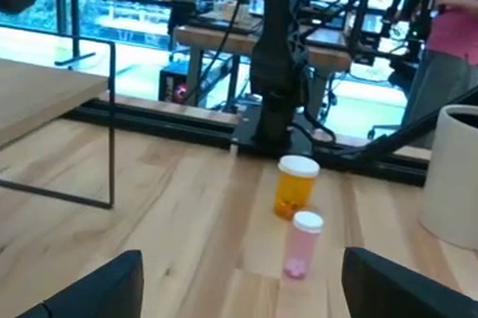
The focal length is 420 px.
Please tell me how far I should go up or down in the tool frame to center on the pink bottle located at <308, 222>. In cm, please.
down by 9.7

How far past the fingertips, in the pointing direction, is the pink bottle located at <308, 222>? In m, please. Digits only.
0.250

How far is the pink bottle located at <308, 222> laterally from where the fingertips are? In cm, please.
right by 8.2

